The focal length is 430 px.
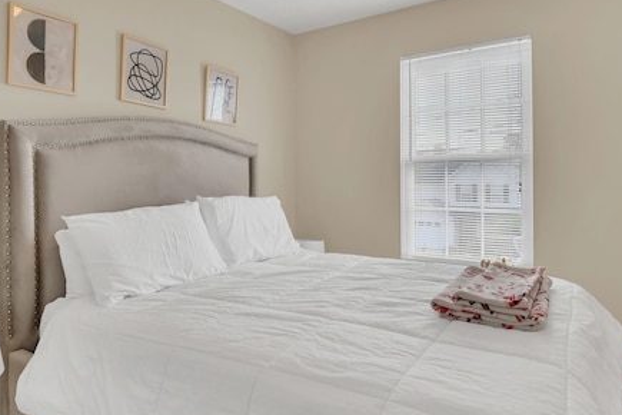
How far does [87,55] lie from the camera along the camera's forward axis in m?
2.45

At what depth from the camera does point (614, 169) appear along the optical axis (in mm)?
2642

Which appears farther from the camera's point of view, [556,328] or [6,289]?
[6,289]

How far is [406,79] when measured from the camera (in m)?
3.41

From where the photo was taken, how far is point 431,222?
3.38 metres

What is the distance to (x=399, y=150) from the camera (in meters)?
3.46

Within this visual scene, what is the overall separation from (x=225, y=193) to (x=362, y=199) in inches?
47.1

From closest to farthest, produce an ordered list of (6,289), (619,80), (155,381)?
(155,381), (6,289), (619,80)

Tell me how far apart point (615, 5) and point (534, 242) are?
1600mm

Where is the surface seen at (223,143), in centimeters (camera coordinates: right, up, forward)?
(-64, 48, 314)

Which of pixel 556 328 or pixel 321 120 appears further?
pixel 321 120

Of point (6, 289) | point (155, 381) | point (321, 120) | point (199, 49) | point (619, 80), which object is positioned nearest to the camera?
point (155, 381)

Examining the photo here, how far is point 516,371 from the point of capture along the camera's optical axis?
116cm

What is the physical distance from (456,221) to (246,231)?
5.29ft

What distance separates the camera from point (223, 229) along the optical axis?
265 cm

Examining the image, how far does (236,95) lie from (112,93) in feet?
3.45

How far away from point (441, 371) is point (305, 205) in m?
2.90

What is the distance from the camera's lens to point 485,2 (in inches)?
118

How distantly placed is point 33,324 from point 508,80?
3223 millimetres

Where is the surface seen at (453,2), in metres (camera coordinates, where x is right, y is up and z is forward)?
(1.09, 1.57, 3.13)

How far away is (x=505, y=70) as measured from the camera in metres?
2.97

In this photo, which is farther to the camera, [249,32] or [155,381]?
[249,32]

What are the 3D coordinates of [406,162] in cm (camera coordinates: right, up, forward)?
(79, 37, 345)
